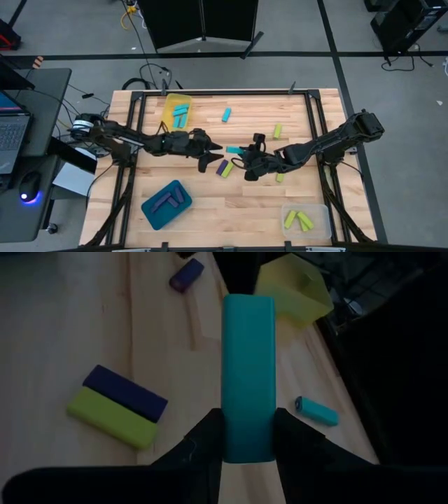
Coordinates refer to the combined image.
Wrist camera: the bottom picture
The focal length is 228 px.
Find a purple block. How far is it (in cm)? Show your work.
Location: (126, 393)
Opposite edges: (89, 374), (162, 412)
Size in the image = √((162 − 89)² + (412 − 374)²) = 82 px
Real size ≈ 7.4 cm
Distance from the camera = focal length × real size ÷ size in the image = 228 × 7.4 ÷ 82 = 20.6 cm
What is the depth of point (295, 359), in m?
0.398
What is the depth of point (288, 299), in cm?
39.0
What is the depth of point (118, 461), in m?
0.197
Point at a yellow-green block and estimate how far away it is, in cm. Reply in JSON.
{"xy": [110, 418], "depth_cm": 19.8}
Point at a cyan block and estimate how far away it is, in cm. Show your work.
Location: (246, 372)
Opposite edges: (248, 295), (248, 462)
Size in the image = 462 − 295 = 167 px
Real size ≈ 7.3 cm
Distance from the camera = focal length × real size ÷ size in the image = 228 × 7.3 ÷ 167 = 10.0 cm
